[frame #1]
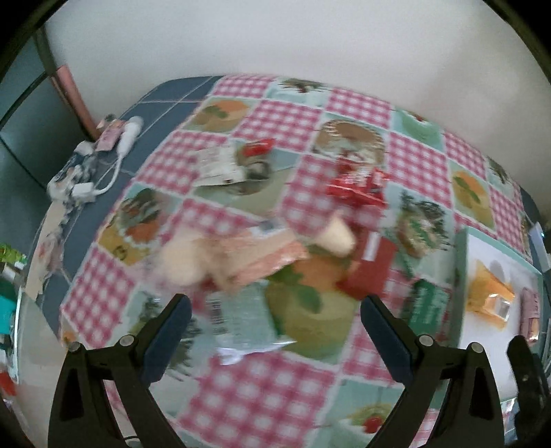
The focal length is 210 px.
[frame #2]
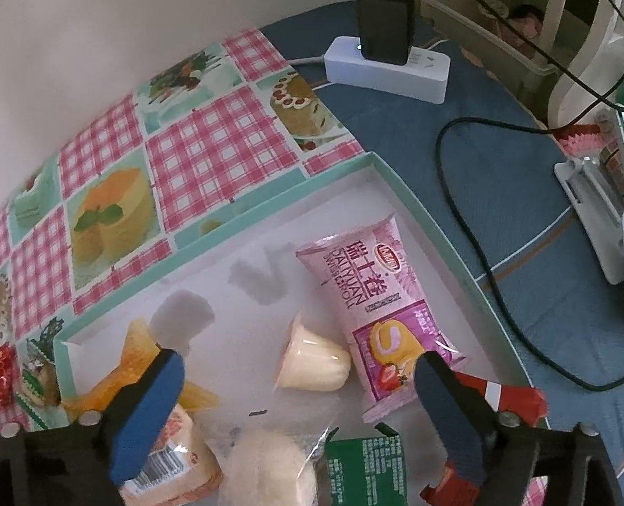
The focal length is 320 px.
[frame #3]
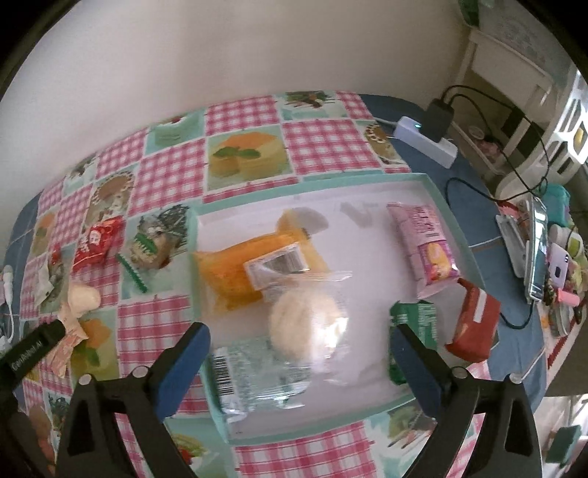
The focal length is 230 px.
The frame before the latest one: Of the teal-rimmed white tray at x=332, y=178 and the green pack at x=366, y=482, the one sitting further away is the teal-rimmed white tray.
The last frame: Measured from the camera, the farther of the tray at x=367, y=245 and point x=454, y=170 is point x=454, y=170.
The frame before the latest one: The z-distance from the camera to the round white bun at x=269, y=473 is 13 cm.
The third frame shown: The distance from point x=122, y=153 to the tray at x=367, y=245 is 45 cm.
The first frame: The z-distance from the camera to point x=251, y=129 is 32 cm.
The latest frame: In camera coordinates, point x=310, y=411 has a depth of 17 cm.
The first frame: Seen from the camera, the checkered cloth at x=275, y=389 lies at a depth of 16 cm.
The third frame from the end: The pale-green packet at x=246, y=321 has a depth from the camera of 17 cm.
